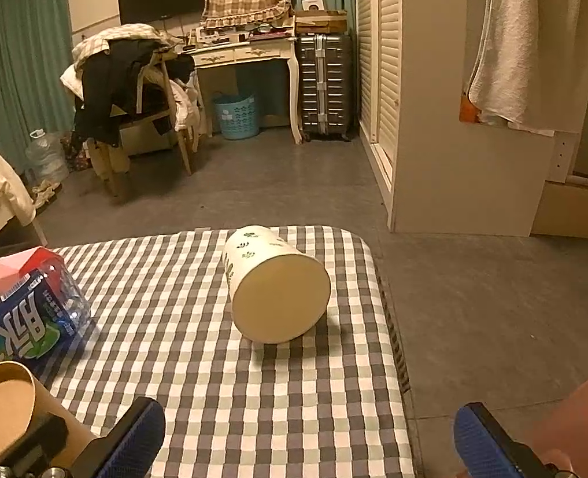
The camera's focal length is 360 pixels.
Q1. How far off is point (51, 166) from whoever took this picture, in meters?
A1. It's 2.288 meters away.

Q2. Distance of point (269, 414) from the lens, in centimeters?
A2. 20.8 centimeters from the camera.

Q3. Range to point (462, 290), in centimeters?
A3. 105.8 centimeters, roughly.

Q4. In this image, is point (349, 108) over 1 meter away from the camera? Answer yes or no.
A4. Yes.

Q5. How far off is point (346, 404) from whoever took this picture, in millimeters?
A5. The camera is 210 millimeters from point (346, 404).

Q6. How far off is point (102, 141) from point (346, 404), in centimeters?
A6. Approximately 190.1 centimeters.

